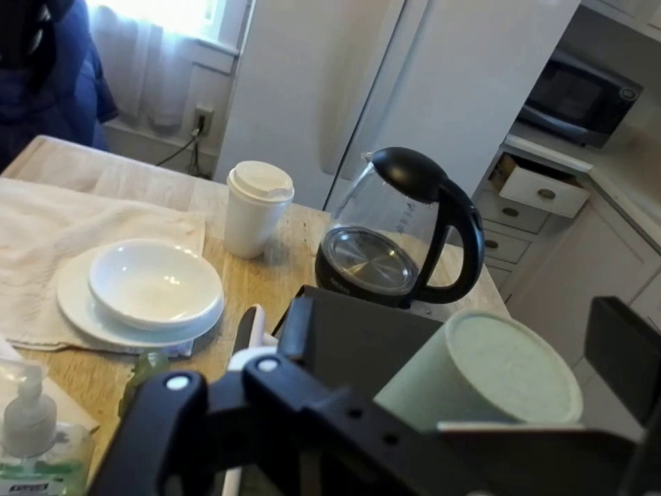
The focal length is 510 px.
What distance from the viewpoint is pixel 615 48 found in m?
1.94

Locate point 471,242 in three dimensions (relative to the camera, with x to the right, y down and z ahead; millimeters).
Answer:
(172, -7, 603)

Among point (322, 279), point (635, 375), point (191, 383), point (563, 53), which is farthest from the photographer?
point (563, 53)

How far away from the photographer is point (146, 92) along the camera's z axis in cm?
216.0

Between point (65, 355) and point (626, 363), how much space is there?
1.644 feet

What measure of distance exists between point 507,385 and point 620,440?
3.00 inches

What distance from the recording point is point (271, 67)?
1508mm

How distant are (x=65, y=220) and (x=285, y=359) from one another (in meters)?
0.60

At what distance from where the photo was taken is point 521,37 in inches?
55.80

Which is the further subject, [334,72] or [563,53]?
[563,53]

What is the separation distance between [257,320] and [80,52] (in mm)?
1287

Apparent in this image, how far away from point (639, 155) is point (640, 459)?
2385 millimetres

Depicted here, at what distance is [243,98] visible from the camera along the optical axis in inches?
61.60

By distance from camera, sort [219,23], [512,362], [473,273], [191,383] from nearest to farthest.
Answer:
[191,383]
[512,362]
[473,273]
[219,23]

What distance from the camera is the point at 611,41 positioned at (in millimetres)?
1933

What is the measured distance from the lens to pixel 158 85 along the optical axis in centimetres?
213.9

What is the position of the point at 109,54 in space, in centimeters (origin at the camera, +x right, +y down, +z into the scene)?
(-87.8, -77.2, 208.0)

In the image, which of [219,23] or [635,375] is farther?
[219,23]

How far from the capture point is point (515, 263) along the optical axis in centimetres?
201.7

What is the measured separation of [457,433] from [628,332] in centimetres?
6.9

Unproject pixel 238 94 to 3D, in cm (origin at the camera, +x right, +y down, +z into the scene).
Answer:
(-27.8, -46.9, 156.1)

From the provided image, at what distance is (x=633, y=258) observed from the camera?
5.133 feet

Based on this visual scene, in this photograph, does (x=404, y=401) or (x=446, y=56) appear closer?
(x=404, y=401)
